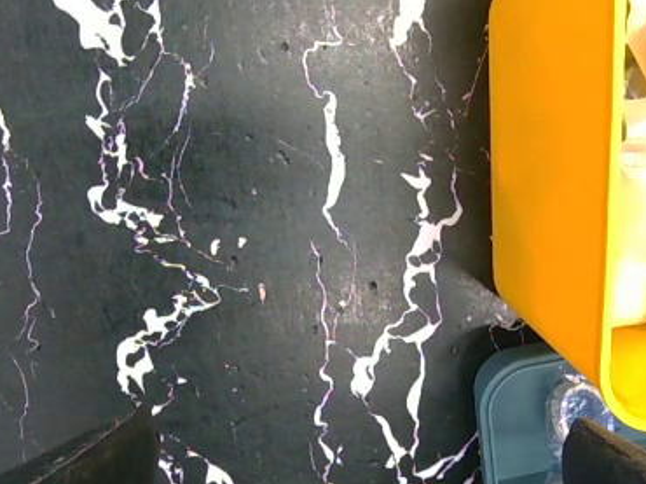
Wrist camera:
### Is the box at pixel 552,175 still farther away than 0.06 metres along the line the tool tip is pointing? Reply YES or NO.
YES

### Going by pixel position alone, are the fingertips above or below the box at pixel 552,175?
below

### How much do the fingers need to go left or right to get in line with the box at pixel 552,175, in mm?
64 to the right

